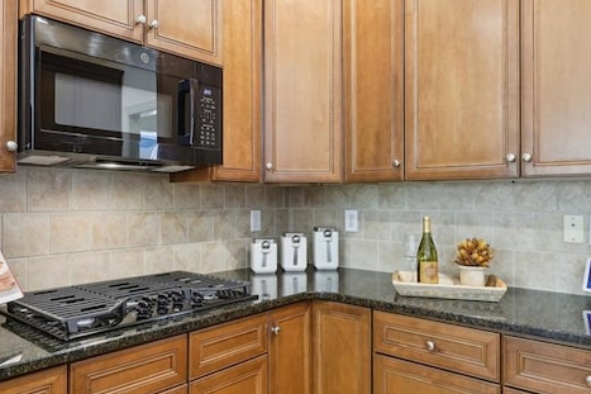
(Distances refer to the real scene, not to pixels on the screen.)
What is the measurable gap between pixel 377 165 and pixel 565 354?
1051mm

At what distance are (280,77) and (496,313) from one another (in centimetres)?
139

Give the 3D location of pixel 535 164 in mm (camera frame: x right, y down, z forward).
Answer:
(888, -122, 1796)

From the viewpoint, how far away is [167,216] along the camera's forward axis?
7.37ft

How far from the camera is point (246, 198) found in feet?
8.66

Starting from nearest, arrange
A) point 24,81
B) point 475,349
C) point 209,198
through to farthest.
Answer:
point 24,81 → point 475,349 → point 209,198

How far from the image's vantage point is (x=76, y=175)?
6.24ft

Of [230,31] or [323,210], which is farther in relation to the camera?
[323,210]

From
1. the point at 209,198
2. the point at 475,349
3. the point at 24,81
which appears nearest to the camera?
the point at 24,81

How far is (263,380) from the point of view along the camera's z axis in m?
1.88

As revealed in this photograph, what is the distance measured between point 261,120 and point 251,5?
54 cm

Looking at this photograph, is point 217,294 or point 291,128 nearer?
point 217,294

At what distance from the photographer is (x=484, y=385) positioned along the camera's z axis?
5.43ft

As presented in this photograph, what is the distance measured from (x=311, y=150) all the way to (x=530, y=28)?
3.35 ft

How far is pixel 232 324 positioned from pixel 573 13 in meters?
1.65

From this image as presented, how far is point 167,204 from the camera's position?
7.36ft

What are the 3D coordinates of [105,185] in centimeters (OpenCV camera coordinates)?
(-83, -5, 200)

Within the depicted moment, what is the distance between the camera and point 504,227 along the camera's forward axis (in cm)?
221

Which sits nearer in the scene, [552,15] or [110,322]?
[110,322]

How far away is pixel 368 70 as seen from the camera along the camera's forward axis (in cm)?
224

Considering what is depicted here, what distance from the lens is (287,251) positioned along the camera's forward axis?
2.53 meters

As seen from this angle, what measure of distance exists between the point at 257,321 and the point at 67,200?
36.0 inches

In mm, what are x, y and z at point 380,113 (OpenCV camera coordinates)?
(389, -387, 2202)
